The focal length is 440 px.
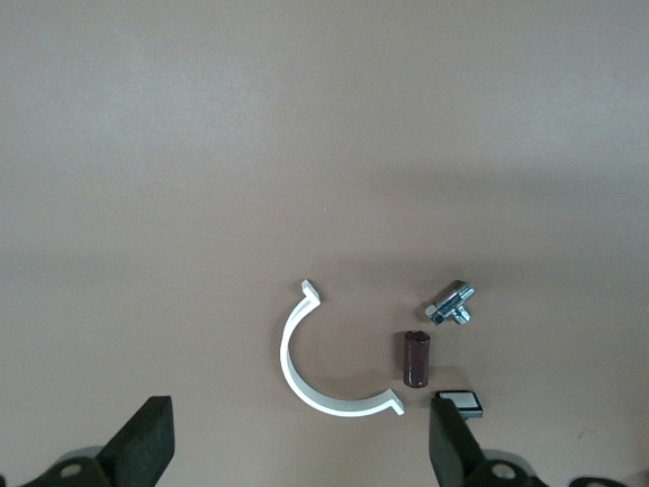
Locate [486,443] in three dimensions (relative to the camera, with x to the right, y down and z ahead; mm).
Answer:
(210, 259, 550)

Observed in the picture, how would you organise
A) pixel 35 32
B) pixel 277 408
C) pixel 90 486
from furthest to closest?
pixel 277 408 > pixel 35 32 > pixel 90 486

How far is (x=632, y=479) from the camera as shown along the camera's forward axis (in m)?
0.56

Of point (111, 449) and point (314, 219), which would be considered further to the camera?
point (314, 219)

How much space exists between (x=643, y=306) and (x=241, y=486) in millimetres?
552

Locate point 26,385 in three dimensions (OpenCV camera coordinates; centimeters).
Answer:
(-36.7, 17.5, 53.0)

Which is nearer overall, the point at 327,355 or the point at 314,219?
the point at 314,219

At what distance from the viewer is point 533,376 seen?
1.734ft

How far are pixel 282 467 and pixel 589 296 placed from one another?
436 millimetres

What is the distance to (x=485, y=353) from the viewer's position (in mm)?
521

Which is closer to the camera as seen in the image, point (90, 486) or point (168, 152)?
point (90, 486)

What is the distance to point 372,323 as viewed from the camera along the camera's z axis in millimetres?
512

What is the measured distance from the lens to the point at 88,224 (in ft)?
1.59

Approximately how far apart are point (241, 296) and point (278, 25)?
0.29 meters

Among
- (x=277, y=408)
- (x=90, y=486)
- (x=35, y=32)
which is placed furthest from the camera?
(x=277, y=408)

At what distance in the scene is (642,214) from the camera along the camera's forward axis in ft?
1.58

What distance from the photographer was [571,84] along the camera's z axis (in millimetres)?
452

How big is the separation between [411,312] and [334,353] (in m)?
0.10

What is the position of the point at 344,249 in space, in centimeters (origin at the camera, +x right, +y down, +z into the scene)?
(2.3, 0.7, 49.2)

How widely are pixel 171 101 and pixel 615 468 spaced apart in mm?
711

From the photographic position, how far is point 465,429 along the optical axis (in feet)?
0.41

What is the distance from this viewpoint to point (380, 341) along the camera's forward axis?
51.7 centimetres

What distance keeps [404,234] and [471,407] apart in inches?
8.74
